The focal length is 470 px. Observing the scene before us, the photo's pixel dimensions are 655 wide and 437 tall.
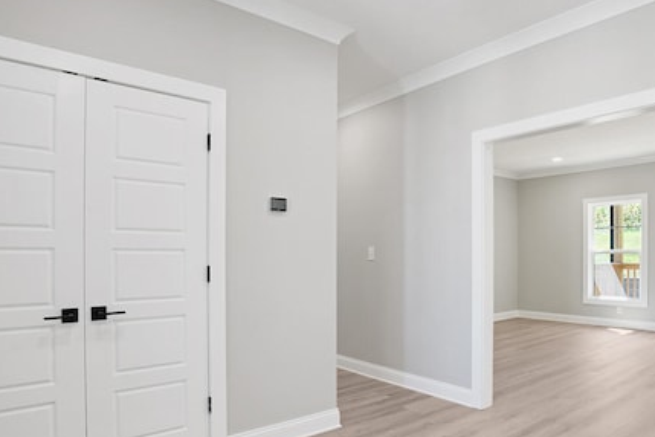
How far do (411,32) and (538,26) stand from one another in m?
0.93

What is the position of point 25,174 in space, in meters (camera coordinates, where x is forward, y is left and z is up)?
(2.48, 1.44, 0.20)

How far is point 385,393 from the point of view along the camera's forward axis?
4.13 metres

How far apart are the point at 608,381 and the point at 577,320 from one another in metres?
3.97

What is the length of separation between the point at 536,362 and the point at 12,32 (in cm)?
533

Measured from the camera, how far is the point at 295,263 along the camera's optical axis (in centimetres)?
329

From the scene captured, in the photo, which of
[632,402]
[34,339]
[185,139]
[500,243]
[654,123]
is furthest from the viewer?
[500,243]

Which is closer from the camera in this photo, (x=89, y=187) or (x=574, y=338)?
(x=89, y=187)

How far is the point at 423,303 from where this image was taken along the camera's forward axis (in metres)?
4.21

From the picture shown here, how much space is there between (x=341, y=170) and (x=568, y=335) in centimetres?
447

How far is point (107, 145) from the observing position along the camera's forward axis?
2.69m

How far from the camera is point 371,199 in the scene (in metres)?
4.82

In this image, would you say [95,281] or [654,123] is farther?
[654,123]

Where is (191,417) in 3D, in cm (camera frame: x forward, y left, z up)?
(283, 79, -118)

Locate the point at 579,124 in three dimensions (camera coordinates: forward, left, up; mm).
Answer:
(3144, -1793, 667)

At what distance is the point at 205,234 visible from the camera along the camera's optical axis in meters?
2.94

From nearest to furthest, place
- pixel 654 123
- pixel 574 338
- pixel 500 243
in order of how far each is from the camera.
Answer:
pixel 654 123, pixel 574 338, pixel 500 243

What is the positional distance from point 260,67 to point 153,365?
1972 millimetres

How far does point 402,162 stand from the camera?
4.51m

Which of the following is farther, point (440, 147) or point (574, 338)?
point (574, 338)

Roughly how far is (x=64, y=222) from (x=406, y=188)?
9.31 feet

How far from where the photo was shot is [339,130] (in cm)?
535

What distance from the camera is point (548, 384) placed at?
421 cm
